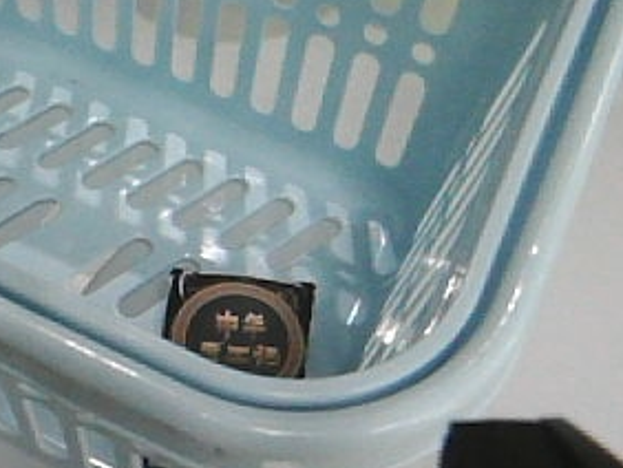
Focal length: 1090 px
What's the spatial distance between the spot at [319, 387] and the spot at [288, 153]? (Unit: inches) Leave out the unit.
10.1
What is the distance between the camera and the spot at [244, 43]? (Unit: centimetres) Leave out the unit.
43.4
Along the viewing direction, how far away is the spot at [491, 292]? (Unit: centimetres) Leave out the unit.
24.4
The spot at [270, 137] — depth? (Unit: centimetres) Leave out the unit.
47.1
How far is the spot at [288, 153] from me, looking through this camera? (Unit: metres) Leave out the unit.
0.471
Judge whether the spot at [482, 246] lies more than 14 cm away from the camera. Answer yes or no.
yes
